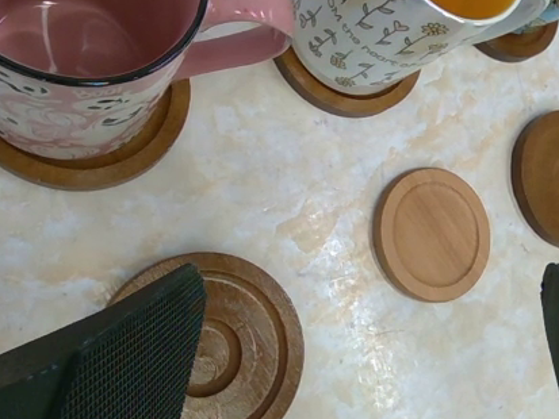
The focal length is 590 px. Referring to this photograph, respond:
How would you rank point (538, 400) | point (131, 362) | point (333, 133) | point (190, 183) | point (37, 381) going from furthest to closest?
point (538, 400), point (333, 133), point (190, 183), point (131, 362), point (37, 381)

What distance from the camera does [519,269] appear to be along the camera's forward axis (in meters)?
0.405

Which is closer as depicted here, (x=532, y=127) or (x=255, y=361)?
(x=255, y=361)

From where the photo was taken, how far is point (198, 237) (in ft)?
1.085

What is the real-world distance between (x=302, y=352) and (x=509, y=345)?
16.1cm

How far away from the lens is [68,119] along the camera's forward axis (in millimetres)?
232

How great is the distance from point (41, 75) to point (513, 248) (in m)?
0.330

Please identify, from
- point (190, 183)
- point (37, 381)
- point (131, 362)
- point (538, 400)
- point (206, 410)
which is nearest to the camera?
point (37, 381)

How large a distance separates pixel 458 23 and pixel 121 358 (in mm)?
216

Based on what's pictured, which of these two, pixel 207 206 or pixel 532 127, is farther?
pixel 532 127

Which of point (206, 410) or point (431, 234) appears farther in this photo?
point (431, 234)

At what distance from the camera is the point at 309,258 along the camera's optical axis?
13.82 inches

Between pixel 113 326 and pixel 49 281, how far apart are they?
0.705 ft

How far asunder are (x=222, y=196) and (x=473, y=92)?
7.99 inches

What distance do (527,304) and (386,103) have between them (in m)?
0.180

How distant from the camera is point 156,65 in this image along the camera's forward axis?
206 mm

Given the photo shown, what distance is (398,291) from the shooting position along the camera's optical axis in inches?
14.50

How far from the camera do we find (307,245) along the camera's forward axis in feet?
1.154

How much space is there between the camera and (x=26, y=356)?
0.095 m

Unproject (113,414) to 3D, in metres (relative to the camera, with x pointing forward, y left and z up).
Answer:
(0.101, 0.027, -0.034)

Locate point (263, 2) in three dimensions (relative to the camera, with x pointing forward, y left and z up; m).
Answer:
(0.233, 0.006, 0.082)

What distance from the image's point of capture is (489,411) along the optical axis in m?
0.380

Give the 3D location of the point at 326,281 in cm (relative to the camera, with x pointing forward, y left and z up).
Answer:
(35.3, -2.9, -4.3)
